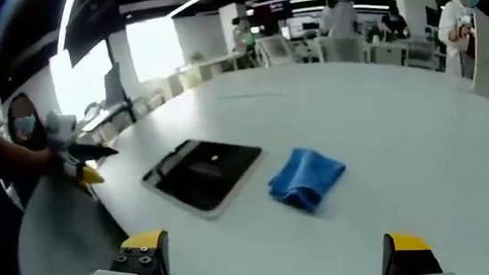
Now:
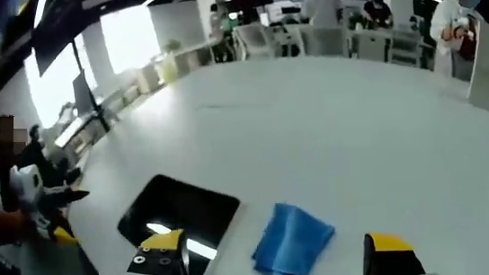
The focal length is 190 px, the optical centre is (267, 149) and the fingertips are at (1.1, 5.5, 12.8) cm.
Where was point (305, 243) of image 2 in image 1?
[318, 171]
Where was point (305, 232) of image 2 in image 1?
[318, 165]
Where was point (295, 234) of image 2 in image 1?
[309, 164]
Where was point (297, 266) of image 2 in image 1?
[311, 183]
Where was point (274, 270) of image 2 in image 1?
[290, 189]
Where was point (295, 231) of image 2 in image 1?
[309, 163]
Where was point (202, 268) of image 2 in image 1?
[221, 197]
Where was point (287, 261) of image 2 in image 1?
[302, 179]
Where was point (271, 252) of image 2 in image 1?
[287, 178]
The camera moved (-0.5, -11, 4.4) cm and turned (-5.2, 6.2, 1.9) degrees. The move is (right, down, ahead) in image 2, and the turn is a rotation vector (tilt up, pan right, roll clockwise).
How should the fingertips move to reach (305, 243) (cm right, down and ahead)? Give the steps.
In image 1: (318, 171)
Lens distortion: too large to triangulate
Depth by eye ≈ 21.2 cm
Right of the camera ≈ 4.6 cm
Down from the camera ≈ 11.5 cm
From the fingertips = (right, down, depth) − fingertips = (4.6, 11.5, 21.2) − (1.1, 5.5, 12.8) = (3.5, 6.0, 8.4) cm
Is that point where the fingertips would close? no
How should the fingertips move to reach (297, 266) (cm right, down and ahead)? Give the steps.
In image 1: (311, 183)
Lens distortion: too large to triangulate
Depth by eye ≈ 18.0 cm
Right of the camera ≈ 3.2 cm
Down from the camera ≈ 12.9 cm
From the fingertips = (right, down, depth) − fingertips = (3.2, 12.9, 18.0) − (1.1, 5.5, 12.8) = (2.1, 7.4, 5.2) cm
Is that point where the fingertips would close? no
